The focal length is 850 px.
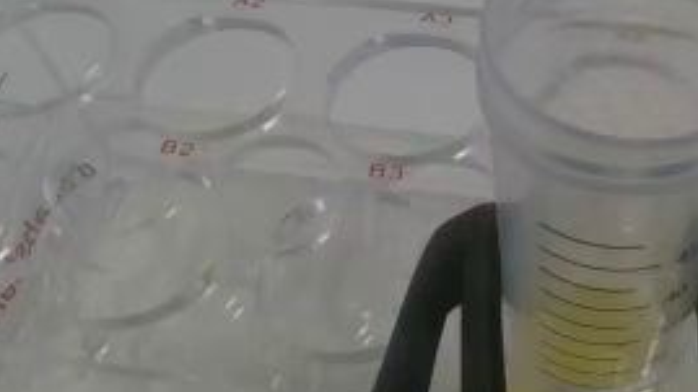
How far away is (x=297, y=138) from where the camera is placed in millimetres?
246

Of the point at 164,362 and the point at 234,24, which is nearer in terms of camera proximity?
the point at 164,362

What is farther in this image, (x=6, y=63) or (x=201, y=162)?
(x=6, y=63)

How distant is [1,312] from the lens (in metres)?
0.228

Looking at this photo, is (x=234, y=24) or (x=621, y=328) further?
(x=234, y=24)

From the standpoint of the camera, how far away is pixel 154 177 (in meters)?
0.246

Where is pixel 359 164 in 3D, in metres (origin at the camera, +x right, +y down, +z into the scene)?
(0.004, -0.008, 0.236)

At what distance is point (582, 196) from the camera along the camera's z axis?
10.2 centimetres

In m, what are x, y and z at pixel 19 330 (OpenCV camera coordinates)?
(-0.079, 0.034, 0.224)

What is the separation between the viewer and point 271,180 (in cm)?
23.8

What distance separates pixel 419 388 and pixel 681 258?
4.0 cm

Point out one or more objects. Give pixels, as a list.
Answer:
- clear rack (14, 216)

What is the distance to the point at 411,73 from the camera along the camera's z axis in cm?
25.6

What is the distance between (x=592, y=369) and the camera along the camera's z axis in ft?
0.409

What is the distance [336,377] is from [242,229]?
0.169 feet

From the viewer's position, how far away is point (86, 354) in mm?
216

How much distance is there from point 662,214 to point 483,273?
0.026m
